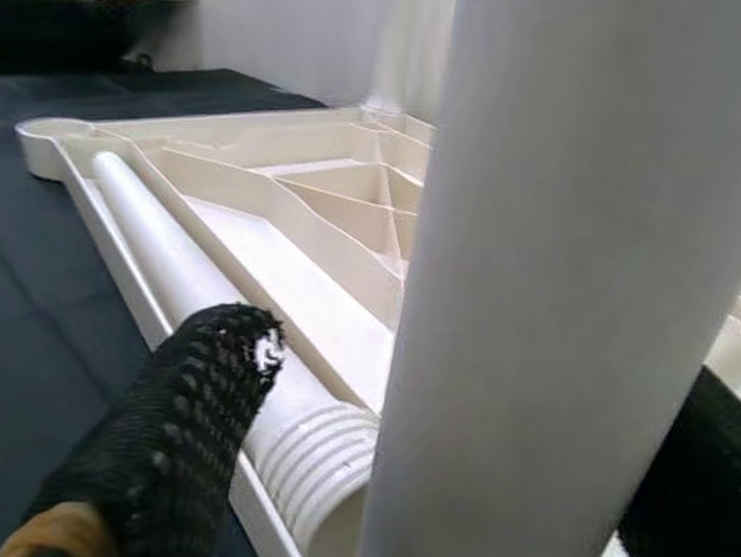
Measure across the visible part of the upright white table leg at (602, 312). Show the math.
Real size ≈ 3.5 cm
Edges: (408, 277), (718, 333)
Size in the image = √((718 − 408)² + (333 − 277)²) = 315 px
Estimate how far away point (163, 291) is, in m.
0.258
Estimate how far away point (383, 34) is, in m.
0.630
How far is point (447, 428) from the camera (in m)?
0.068
